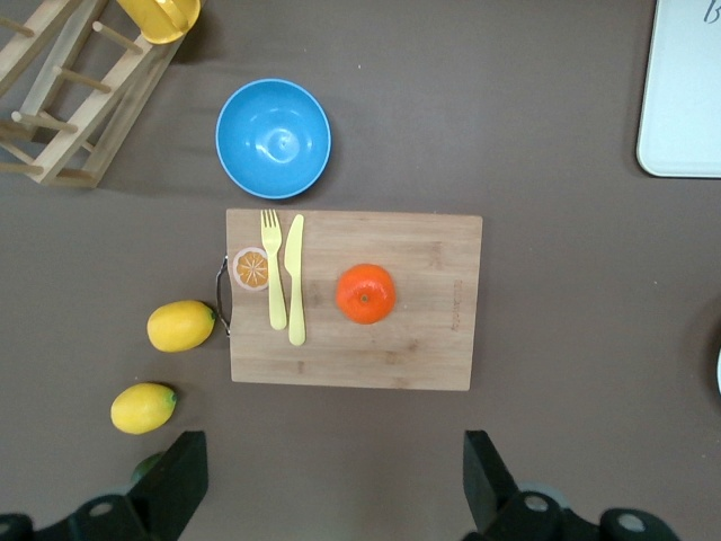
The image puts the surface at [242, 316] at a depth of 587 millimetres.
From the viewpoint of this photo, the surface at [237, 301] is 584 millimetres away.
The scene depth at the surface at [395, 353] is 591 millimetres.
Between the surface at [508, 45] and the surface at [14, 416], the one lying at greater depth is the surface at [14, 416].
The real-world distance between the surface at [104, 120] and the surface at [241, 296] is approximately 283 millimetres.
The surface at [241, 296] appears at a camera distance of 582 millimetres.
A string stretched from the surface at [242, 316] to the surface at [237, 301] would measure 21 millimetres.
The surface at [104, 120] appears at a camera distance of 550 millimetres.
